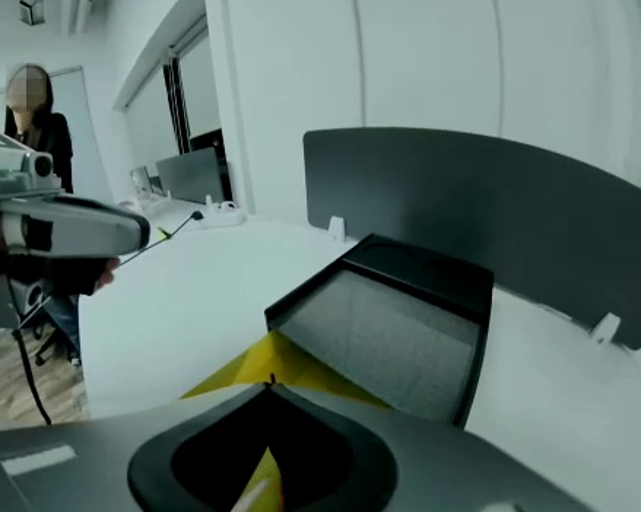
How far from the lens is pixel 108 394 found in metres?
0.164

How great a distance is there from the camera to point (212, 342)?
268 mm

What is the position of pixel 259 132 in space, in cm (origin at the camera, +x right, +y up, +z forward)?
(-19.6, 44.0, 70.4)

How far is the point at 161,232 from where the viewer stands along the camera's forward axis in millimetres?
646

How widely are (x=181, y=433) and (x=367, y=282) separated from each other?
27.6cm

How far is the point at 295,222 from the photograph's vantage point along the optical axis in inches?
30.87

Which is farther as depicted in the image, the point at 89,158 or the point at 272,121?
the point at 89,158

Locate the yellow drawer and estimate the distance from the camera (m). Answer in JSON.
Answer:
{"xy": [235, 374], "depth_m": 0.201}

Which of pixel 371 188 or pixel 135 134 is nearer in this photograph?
pixel 371 188

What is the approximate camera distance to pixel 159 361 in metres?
0.226

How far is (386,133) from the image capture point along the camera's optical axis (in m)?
0.389

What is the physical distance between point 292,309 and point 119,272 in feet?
1.693

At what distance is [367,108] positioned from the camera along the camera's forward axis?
0.501 metres

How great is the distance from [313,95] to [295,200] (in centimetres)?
32.8

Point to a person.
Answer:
(32, 127)

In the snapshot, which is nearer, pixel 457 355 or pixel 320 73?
pixel 457 355

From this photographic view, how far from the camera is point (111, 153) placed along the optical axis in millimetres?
1722

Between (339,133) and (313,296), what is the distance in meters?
0.351

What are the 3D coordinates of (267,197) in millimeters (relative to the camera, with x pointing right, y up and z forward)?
(-193, 225, 811)
